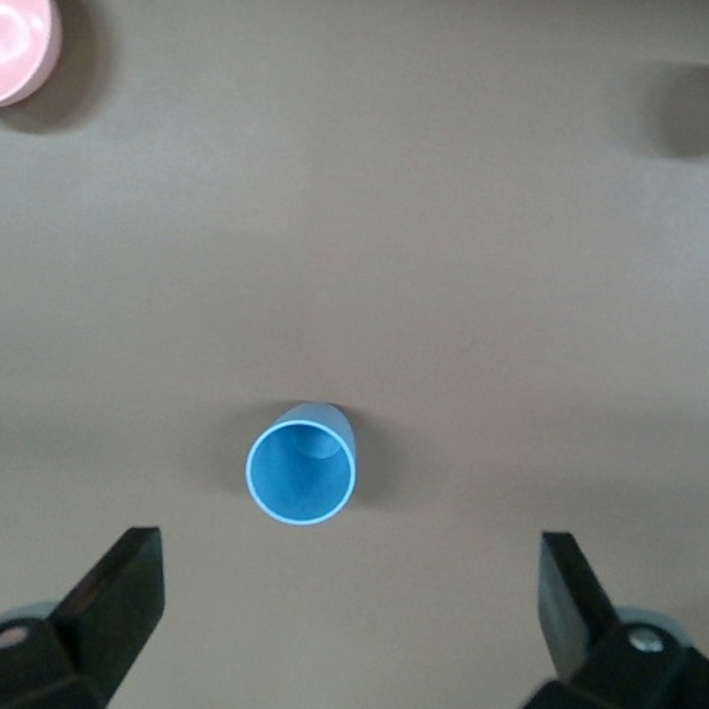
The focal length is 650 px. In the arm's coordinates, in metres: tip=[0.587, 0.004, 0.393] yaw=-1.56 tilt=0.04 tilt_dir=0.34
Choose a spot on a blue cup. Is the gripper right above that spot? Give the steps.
Blue cup: pixel (301, 460)
Where the gripper would land: (388, 347)
Offset right in the picture ≈ -0.077 m
Offset up in the picture ≈ -0.097 m
Picture right, in the arm's axes = (cos(yaw), sin(yaw)) = (cos(-1.56), sin(-1.56)) = (0.011, -1.000)
Picture up, in the arm's axes = (-sin(yaw), cos(yaw)) = (1.000, 0.011)
Move = offset right × picture right + offset up × picture up = -0.077 × (0.011, -1.000) + (-0.097) × (1.000, 0.011) = (-0.098, 0.076) m
New position = tip + move = (0.587, 0.004) + (-0.098, 0.076) = (0.489, 0.080) m
Distance to move = √((-0.098)² + 0.076²) = 0.124 m
Lined up (within 0.02 m)? 0.124 ≥ 0.02, so no
